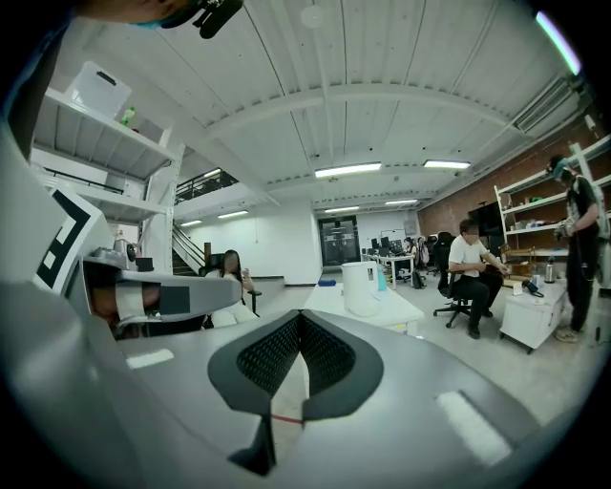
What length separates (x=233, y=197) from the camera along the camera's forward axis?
3.576m

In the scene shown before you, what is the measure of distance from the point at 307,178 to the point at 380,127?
1.852 m

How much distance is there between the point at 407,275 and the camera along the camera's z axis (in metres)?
3.632

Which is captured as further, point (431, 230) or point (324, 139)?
point (431, 230)

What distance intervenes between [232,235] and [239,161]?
303.7 centimetres

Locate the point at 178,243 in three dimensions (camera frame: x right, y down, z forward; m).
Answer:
(-4.318, 0.024, 4.050)

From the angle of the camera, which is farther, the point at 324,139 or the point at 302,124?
the point at 324,139

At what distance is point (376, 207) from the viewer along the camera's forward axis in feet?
16.199

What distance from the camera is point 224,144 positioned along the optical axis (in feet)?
6.278

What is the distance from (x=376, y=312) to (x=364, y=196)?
4919 millimetres

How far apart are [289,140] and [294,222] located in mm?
2643

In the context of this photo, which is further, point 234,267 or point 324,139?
point 324,139

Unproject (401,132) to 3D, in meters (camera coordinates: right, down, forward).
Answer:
(1.586, -1.796, 1.758)

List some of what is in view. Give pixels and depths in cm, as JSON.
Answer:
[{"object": "worktop", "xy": [397, 309], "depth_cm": 59.2}, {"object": "kettle", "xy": [361, 286], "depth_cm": 70.1}]

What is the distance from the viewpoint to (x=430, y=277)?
332.9 centimetres

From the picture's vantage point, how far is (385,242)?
349.5cm

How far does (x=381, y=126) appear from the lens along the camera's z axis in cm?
170.8

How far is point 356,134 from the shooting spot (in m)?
1.928
